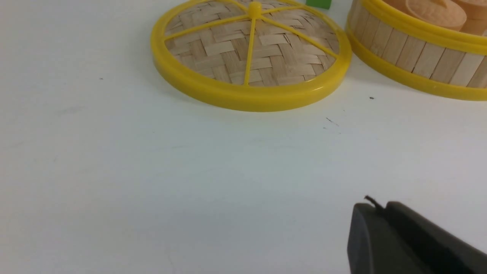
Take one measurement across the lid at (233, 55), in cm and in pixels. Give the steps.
True size ≈ 20.3 cm
Edges: (154, 55), (350, 55)
Size in the image = 350 - 154 = 196 px
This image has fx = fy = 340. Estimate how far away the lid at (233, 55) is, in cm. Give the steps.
Distance = focal length × true size / size in the image = 340 × 20.3 / 196 = 35.2 cm
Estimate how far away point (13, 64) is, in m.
0.337
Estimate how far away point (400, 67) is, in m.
0.362
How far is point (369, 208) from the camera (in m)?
0.108
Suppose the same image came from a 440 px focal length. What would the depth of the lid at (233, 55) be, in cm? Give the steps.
Distance = focal length × true size / size in the image = 440 × 20.3 / 196 = 45.6 cm
